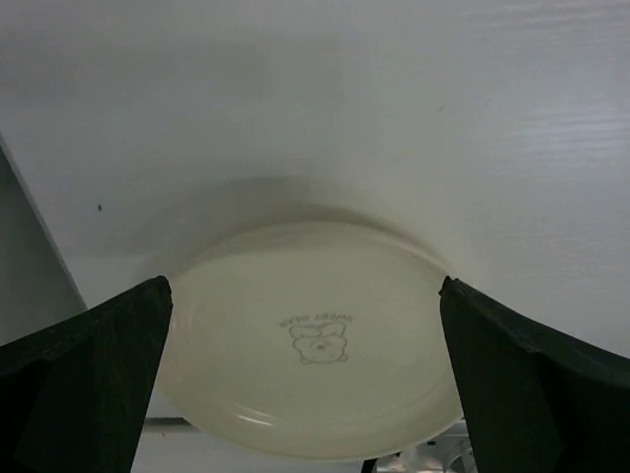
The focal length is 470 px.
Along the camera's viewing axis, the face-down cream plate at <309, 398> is 12.5 inches out.
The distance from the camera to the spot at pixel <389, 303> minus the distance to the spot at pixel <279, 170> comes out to 1.7 inches.
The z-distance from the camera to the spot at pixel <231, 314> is 10.8 inches.
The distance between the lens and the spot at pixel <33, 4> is 7.3 inches.
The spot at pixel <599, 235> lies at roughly 9.3 inches from the camera.
